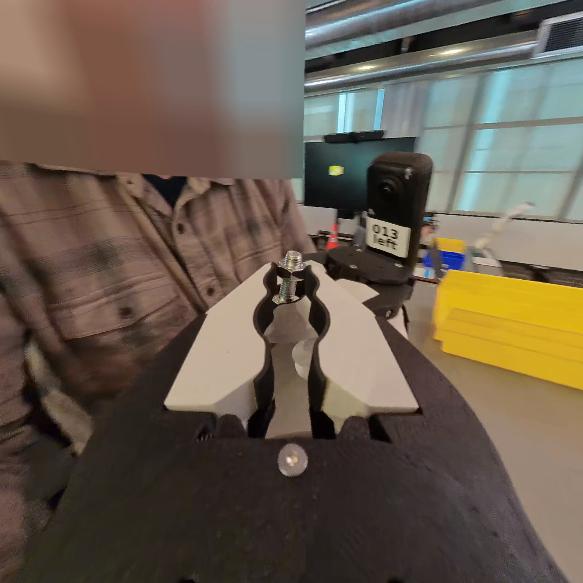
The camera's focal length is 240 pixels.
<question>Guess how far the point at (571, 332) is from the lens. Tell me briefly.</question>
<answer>It's roughly 0.35 m from the lens.</answer>
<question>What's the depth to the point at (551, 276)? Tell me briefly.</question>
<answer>3.78 m.</answer>
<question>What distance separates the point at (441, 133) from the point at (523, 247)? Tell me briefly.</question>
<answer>~2.38 m</answer>
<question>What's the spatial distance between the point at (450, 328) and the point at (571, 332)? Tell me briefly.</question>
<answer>0.15 m or so.</answer>
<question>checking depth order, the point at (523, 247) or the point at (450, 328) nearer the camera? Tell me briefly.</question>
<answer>The point at (450, 328) sits closer.</answer>
